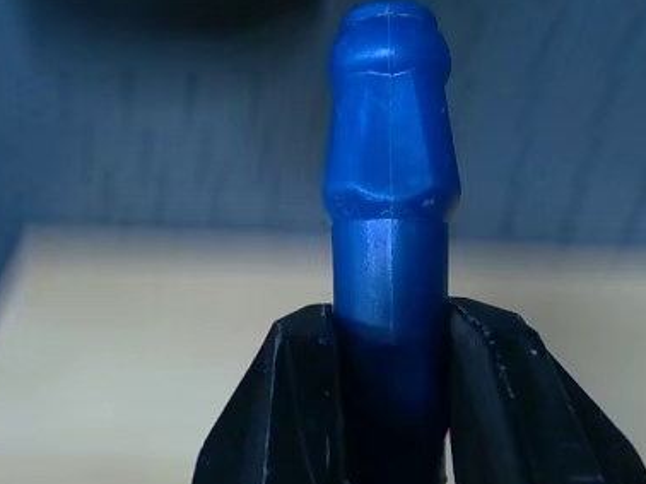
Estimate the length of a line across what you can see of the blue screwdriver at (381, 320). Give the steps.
True span ≈ 1.5 cm
Endpoints: (337, 320), (446, 320)
Span in the image = 446 - 337 = 109 px
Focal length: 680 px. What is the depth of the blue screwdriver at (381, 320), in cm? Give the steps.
Distance from the camera = focal length × true span / span in the image = 680 × 1.5 / 109 = 9.4 cm
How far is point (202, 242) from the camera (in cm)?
33.1
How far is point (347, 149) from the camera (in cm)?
9.5
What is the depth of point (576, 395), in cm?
7.6
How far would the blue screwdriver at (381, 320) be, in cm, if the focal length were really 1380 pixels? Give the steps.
Distance from the camera = focal length × true span / span in the image = 1380 × 1.5 / 109 = 19.0 cm
